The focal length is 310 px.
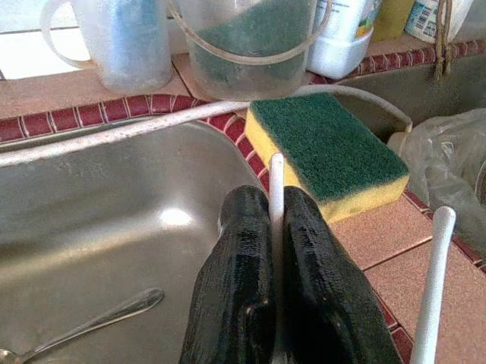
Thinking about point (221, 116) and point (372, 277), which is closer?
point (372, 277)

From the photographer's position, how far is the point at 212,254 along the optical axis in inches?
2.71

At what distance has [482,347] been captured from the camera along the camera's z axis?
140mm

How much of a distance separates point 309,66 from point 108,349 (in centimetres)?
32.4

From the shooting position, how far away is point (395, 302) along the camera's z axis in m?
0.152

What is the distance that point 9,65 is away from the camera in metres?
0.263

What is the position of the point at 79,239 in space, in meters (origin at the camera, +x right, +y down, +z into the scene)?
(-0.169, 0.060, 0.311)

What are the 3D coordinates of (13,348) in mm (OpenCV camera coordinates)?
(-201, 146, 264)

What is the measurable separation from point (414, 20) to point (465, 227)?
0.264m

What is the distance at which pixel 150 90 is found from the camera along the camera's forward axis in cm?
26.4

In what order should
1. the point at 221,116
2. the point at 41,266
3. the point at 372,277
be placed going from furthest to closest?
the point at 41,266 → the point at 221,116 → the point at 372,277

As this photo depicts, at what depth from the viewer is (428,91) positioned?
402mm

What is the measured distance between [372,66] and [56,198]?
34.8 cm

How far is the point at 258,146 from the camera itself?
21.6cm

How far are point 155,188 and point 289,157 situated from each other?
0.545 feet

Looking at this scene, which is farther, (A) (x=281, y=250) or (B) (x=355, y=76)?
(B) (x=355, y=76)

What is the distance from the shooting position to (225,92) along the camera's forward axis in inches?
9.42
